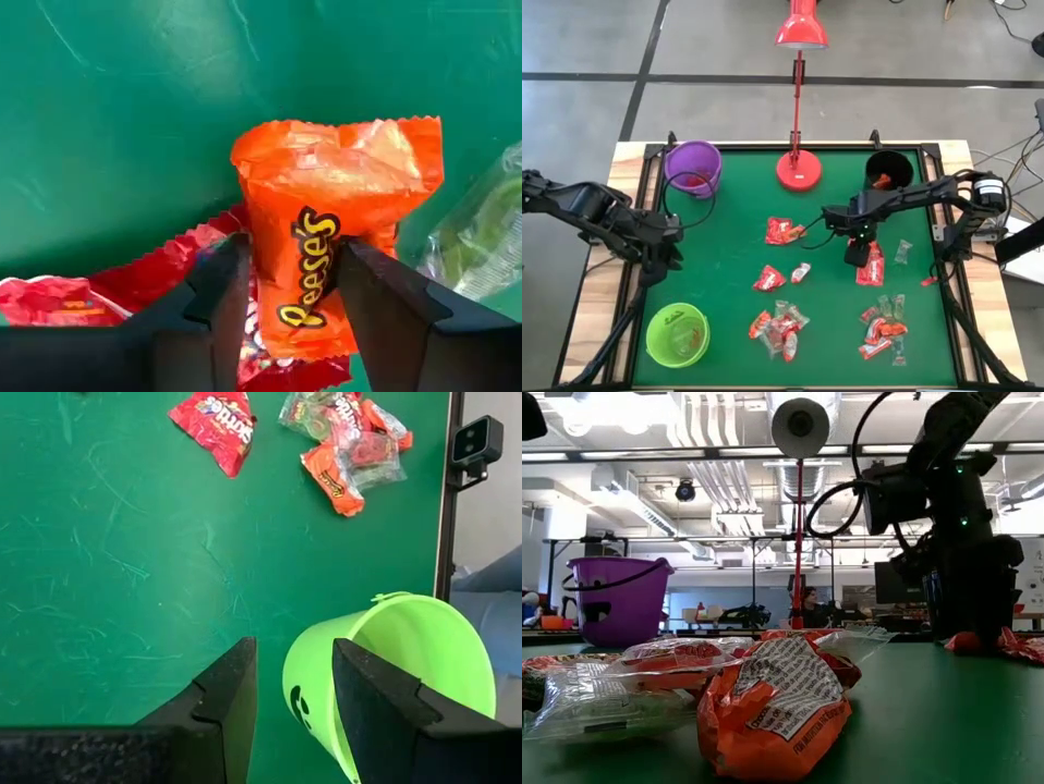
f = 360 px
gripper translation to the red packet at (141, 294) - Left 2 inches, down 1 inch, back 0 inches
